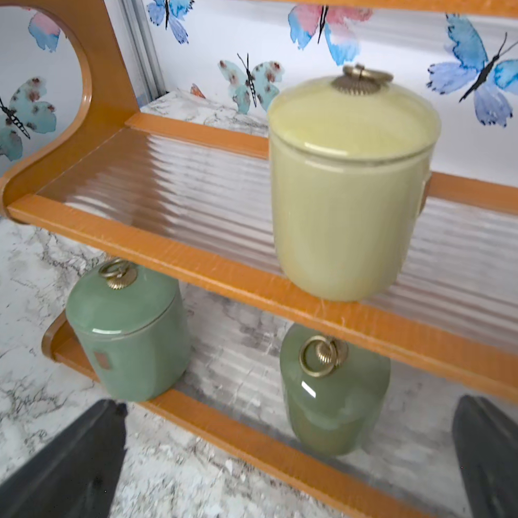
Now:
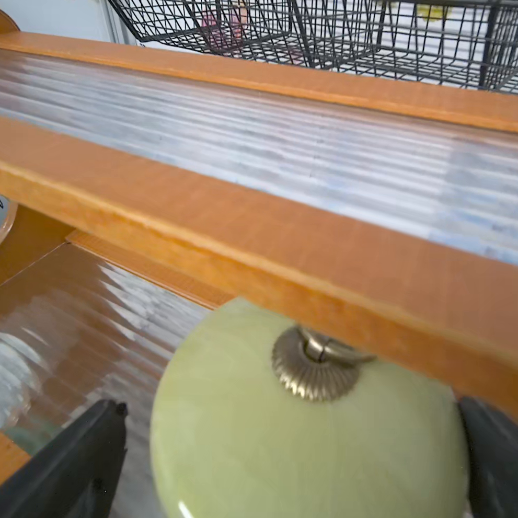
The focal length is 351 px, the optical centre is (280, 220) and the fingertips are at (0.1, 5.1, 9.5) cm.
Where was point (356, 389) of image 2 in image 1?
[380, 90]
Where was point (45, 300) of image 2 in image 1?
[118, 169]
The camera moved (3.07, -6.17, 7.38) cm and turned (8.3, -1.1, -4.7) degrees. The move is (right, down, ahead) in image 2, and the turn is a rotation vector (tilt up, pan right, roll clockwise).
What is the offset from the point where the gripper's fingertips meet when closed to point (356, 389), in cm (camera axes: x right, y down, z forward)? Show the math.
Match in image 1: (380, 90)
Lens distortion: small, but non-square pixels can throw off triangulation
Estimated depth ≈ 8.1 cm
Right of the camera ≈ 1.7 cm
Down from the camera ≈ 3.6 cm
From the fingertips = (right, down, depth) - fingertips = (1.7, 3.6, 8.1) - (0.1, 5.1, 9.5) = (1.6, -1.5, -1.4) cm
Between the fingers? no
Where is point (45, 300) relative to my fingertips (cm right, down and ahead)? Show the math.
Match in image 1: (118, 169)
Lens distortion: small, but non-square pixels can throw off triangulation
Estimated depth ≈ 23.1 cm
Right of the camera ≈ -15.5 cm
Down from the camera ≈ 4.9 cm
From the fingertips = (right, down, depth) - fingertips = (-15.5, 4.9, 23.1) - (0.1, 5.1, 9.5) = (-15.6, -0.2, 13.6) cm
Between the fingers? no
